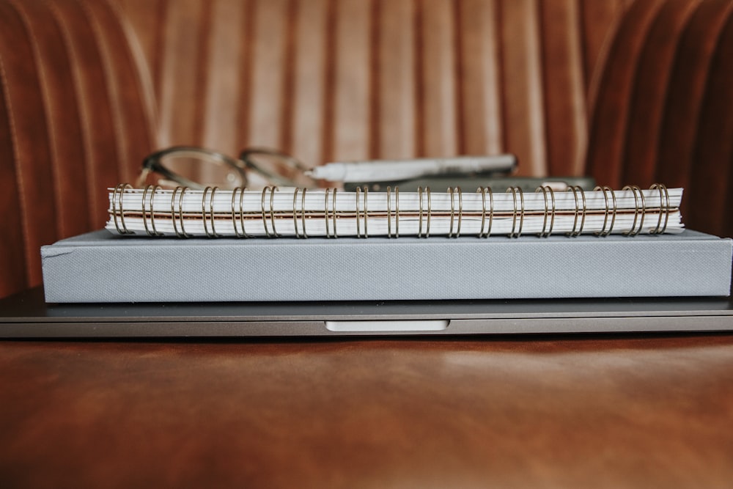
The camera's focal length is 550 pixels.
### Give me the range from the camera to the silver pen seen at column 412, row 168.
around 0.237 meters

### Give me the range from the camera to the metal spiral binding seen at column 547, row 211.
around 0.178 meters

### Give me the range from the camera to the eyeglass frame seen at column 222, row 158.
around 0.295 meters

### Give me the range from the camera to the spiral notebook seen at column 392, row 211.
around 0.178 meters

